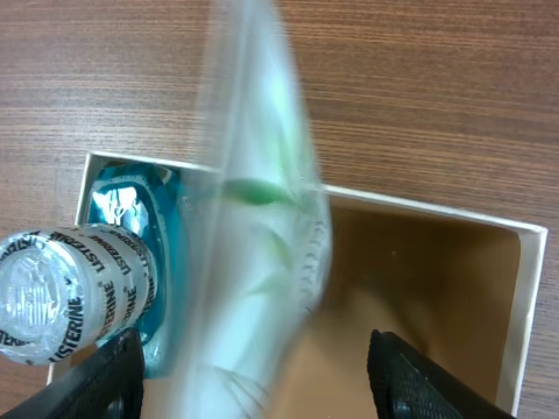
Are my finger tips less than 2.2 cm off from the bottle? nope
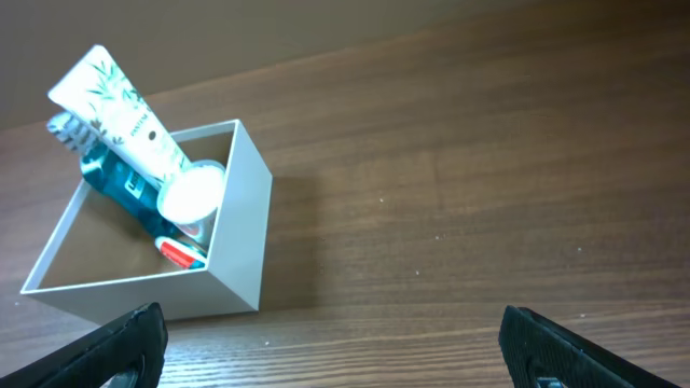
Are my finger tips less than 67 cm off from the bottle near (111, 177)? yep
